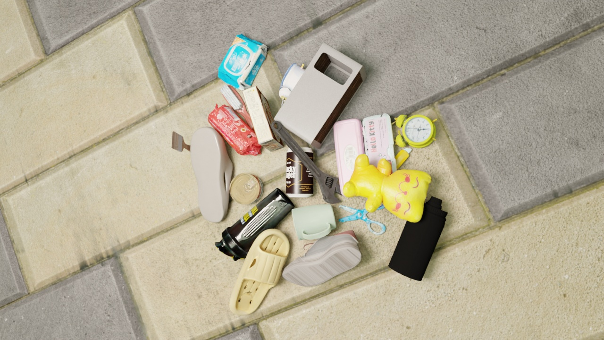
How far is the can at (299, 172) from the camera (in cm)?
113.8
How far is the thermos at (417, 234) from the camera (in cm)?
105.4
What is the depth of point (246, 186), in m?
1.162
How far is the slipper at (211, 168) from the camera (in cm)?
119.8
